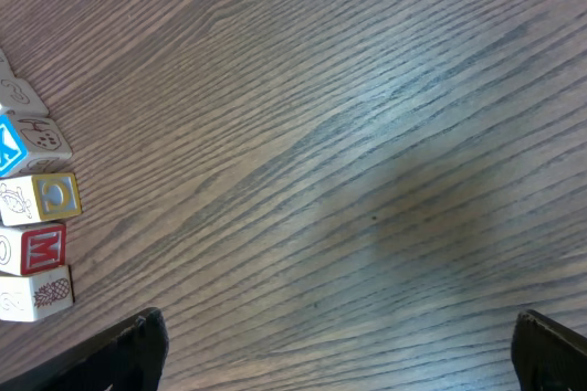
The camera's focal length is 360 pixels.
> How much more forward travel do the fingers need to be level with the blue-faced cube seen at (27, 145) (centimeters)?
~14.0 cm.
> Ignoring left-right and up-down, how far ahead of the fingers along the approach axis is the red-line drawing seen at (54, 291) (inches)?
~4.9 in.
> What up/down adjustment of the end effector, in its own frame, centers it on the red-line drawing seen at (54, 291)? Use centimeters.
9.1 cm down.
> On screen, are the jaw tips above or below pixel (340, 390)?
Above.
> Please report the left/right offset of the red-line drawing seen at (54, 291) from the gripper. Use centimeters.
19.7 cm left.
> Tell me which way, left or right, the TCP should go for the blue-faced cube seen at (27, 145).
Left.
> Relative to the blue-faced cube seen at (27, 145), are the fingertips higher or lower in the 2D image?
Lower.
